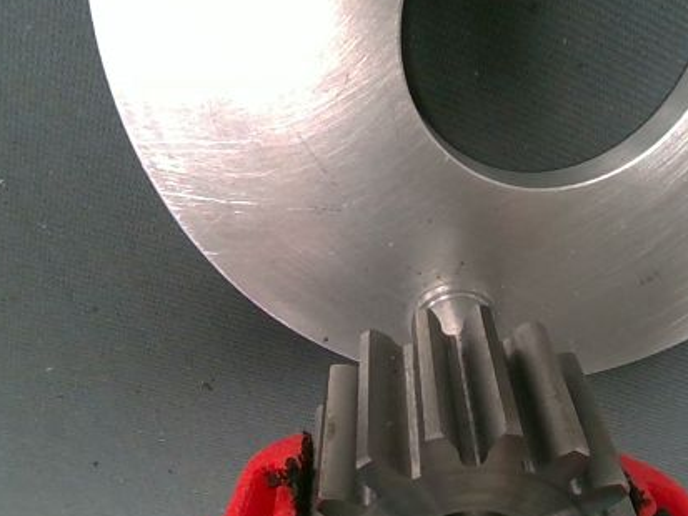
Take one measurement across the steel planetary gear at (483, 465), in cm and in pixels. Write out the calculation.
True span ~ 3.6 cm
Endpoints: (315, 494), (612, 444)
Span in pixels = sqrt((612 - 315)**2 + (494 - 444)**2) = 301 px
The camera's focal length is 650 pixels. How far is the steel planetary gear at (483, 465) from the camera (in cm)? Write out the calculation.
Distance from the camera = focal length * true span / span in pixels = 650 * 3.6 / 301 = 7.8 cm
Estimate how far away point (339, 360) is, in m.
0.13
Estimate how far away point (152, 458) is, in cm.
14.5
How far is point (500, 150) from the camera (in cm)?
11.2
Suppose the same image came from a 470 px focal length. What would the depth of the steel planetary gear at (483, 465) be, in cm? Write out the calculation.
Distance from the camera = focal length * true span / span in pixels = 470 * 3.6 / 301 = 5.6 cm
